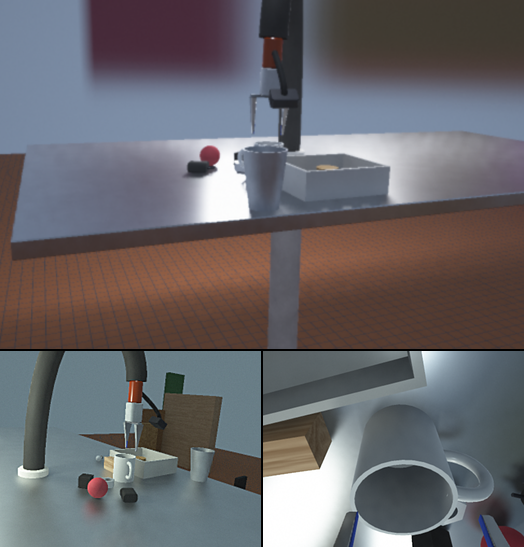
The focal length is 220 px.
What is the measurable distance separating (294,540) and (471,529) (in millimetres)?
232

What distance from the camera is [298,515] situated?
0.864 feet

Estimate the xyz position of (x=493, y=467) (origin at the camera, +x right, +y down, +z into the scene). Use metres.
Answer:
(0.101, 0.018, 0.224)

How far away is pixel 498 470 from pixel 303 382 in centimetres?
20.0

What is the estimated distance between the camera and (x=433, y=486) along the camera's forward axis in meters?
0.176

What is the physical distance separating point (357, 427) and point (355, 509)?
0.264ft

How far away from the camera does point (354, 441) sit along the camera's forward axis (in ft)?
0.674

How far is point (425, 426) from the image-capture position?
0.163m

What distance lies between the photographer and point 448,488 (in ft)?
0.490

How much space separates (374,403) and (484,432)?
102mm

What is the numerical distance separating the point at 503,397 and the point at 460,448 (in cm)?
5.7

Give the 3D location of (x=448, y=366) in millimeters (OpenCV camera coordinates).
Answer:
(42, -62, 169)

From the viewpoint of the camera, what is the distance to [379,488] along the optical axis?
18.6 cm

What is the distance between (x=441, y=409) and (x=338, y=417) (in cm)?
8.9

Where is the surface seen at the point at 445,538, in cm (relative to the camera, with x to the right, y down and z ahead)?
(6.3, 10.7, 26.6)

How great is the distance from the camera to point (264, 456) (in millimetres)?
163

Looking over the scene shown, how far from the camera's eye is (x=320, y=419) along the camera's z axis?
0.611 feet

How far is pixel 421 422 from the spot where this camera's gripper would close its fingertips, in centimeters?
7.6

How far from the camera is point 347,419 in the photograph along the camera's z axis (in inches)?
7.59
